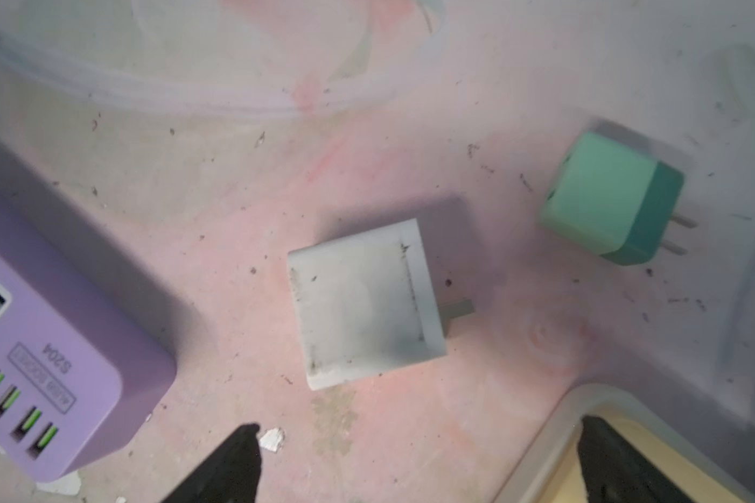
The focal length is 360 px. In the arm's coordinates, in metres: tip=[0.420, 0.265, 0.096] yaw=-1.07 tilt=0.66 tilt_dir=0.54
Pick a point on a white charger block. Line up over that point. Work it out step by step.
White charger block: pixel (361, 281)
Going straight down, the gripper lands at: (418, 377)
Error right in the picture ≈ -0.023 m
Error up in the picture ≈ 0.041 m
Picture right, in the arm's axes = (cos(yaw), sin(yaw)) = (cos(-1.07), sin(-1.07)) = (0.480, -0.877)
Picture up, in the arm's axes = (-sin(yaw), cos(yaw)) = (0.877, 0.480)
Move = error right × picture right + error up × picture up = -0.023 × (0.480, -0.877) + 0.041 × (0.877, 0.480) = (0.025, 0.040) m
Target = tip + move = (0.420, 0.265) + (0.025, 0.040) = (0.445, 0.305) m
Distance to move = √(0.025² + 0.040²) = 0.047 m
Lined up already (within 0.02 m)? 0.047 ≥ 0.02, so no
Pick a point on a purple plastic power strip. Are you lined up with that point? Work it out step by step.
Purple plastic power strip: pixel (89, 370)
Going straight down, the gripper lands at: (418, 377)
Error right in the picture ≈ -0.134 m
Error up in the picture ≈ 0.006 m
Picture right, in the arm's axes = (cos(yaw), sin(yaw)) = (cos(-1.07), sin(-1.07)) = (0.480, -0.877)
Picture up, in the arm's axes = (-sin(yaw), cos(yaw)) = (0.877, 0.480)
Move = error right × picture right + error up × picture up = -0.134 × (0.480, -0.877) + 0.006 × (0.877, 0.480) = (-0.059, 0.120) m
Target = tip + move = (0.420, 0.265) + (-0.059, 0.120) = (0.361, 0.385) m
Distance to move = √((-0.059)² + 0.120²) = 0.134 m
Lined up (within 0.02 m)? 0.134 ≥ 0.02, so no
